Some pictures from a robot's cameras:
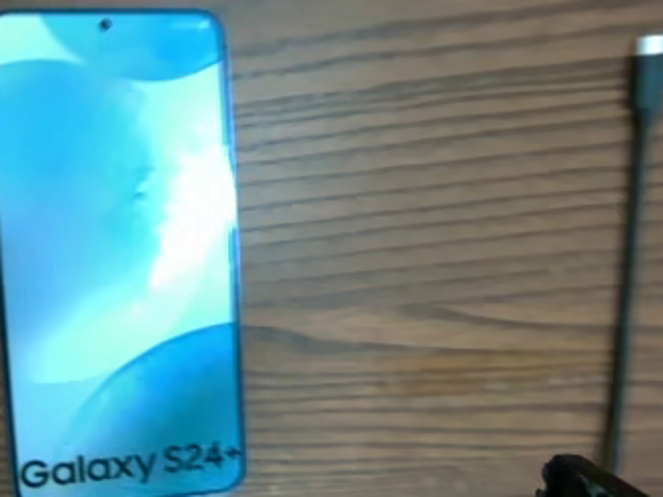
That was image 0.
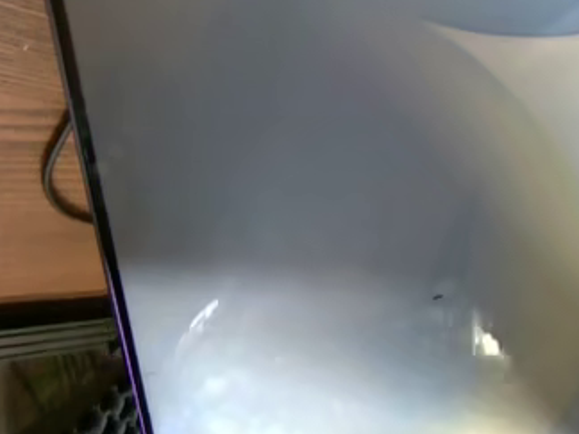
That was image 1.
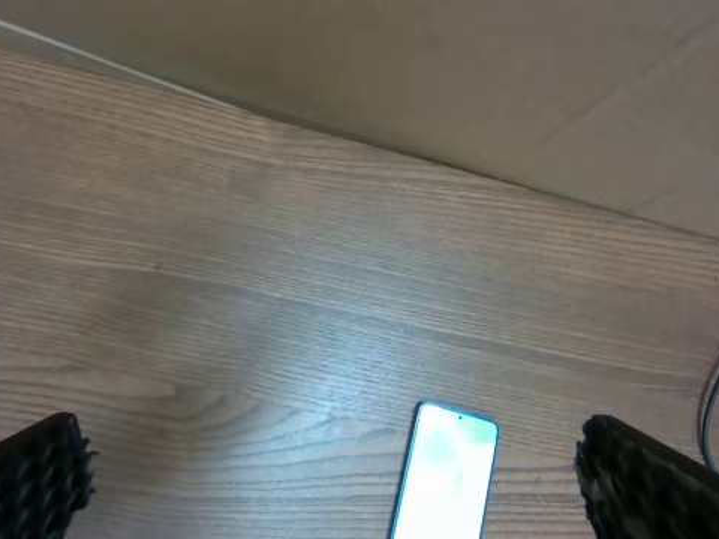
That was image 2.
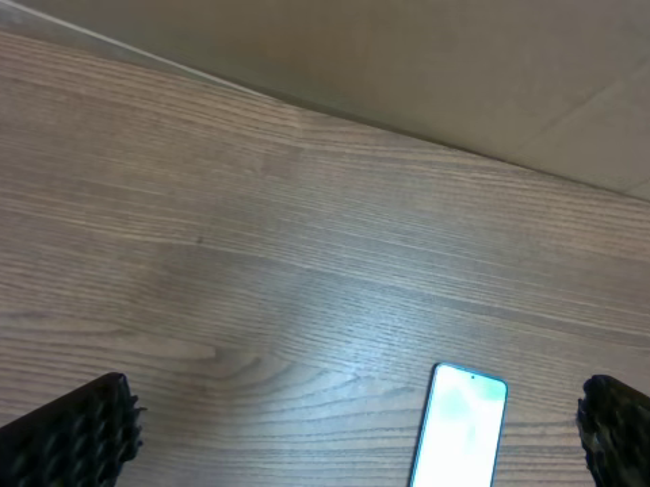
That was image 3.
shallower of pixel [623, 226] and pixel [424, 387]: pixel [424, 387]
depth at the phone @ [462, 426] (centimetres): 40.2
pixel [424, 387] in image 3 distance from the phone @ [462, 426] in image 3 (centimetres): 4.9
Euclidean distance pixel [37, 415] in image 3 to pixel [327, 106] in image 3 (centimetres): 41.7
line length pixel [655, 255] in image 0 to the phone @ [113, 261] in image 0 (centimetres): 20.9
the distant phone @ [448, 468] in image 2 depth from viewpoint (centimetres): 41.6
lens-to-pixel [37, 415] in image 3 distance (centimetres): 7.7
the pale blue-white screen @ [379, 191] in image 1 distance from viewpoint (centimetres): 7.2
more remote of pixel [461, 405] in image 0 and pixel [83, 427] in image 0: pixel [461, 405] in image 0
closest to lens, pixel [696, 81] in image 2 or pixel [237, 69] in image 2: pixel [696, 81] in image 2
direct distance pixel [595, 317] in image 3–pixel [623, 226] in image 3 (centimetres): 11.5
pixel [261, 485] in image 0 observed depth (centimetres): 22.6
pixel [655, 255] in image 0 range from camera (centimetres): 27.6
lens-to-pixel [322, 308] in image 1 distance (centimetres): 8.1
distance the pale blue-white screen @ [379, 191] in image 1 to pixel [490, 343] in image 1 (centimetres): 2.9
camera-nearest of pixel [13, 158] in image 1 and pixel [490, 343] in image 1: pixel [490, 343] in image 1
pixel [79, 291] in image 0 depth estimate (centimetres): 19.5
